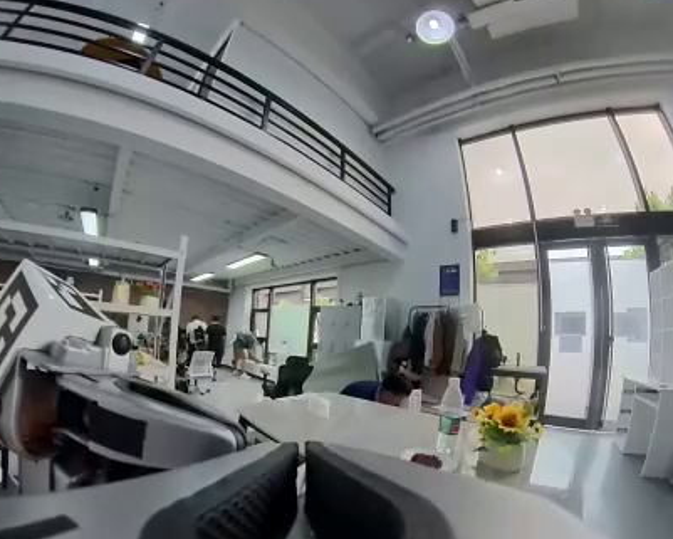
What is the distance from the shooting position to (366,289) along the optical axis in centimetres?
459.7

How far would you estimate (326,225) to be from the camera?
10.592 ft

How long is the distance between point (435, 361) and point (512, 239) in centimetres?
214.7

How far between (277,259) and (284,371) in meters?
2.85

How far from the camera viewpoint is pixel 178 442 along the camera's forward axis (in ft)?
0.27

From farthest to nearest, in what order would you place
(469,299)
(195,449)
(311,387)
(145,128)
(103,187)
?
(311,387)
(469,299)
(103,187)
(145,128)
(195,449)

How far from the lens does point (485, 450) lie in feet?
1.69

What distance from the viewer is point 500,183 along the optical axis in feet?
12.26

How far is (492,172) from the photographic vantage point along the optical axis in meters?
3.85

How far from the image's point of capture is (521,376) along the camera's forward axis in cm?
270.3

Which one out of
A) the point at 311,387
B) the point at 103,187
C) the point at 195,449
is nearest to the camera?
the point at 195,449

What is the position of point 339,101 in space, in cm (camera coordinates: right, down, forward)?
(11.6, -279.1, 397.5)

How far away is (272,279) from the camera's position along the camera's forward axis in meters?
6.08

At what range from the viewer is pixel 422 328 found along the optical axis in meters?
3.45

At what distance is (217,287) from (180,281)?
4631mm

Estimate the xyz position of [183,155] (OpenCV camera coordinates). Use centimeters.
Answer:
(-116.1, -95.0, 174.9)

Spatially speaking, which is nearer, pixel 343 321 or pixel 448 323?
pixel 448 323

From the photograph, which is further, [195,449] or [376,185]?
[376,185]

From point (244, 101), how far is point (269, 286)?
4264 millimetres

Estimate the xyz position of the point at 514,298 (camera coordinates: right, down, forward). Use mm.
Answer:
(2567, 320, 3330)

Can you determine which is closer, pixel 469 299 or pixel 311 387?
pixel 469 299

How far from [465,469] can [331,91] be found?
187.56 inches

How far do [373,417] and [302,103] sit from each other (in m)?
3.84
